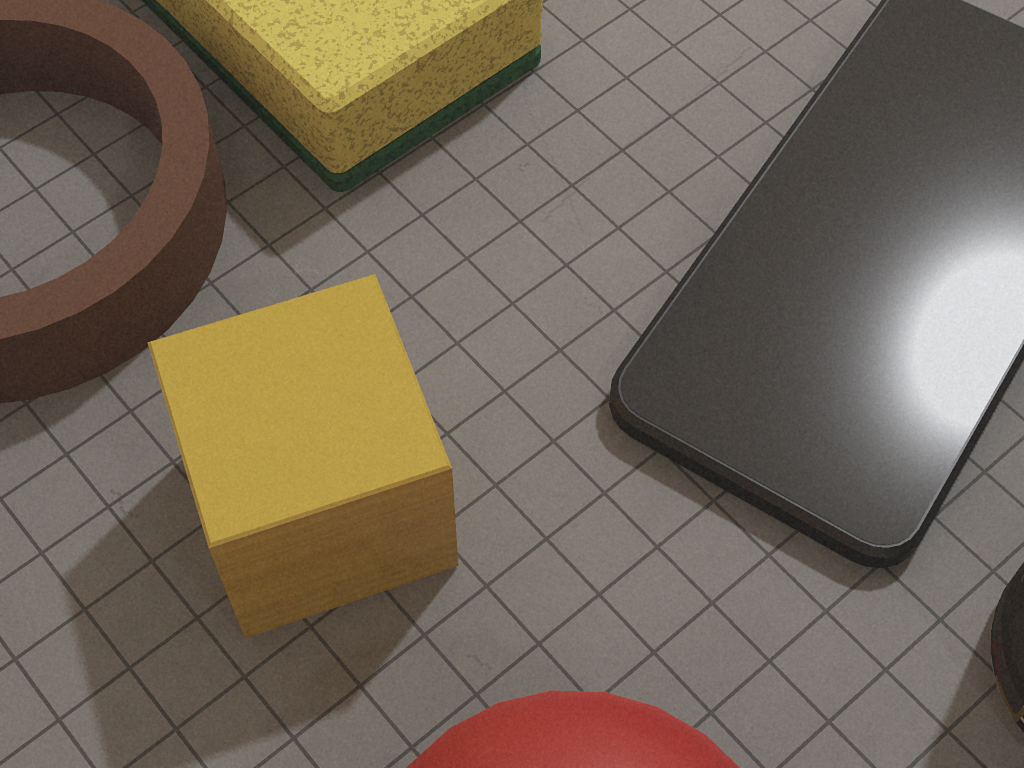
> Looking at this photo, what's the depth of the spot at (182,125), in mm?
Approximately 331 millimetres
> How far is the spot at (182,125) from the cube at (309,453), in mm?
Approximately 98 millimetres
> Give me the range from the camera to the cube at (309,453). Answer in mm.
Approximately 269 millimetres
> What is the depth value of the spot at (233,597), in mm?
Approximately 280 millimetres
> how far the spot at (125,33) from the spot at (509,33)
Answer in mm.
Approximately 86 millimetres
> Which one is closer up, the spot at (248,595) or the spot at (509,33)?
The spot at (248,595)
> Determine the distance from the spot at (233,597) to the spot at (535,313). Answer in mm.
Approximately 96 millimetres
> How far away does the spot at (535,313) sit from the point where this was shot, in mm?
Approximately 336 millimetres
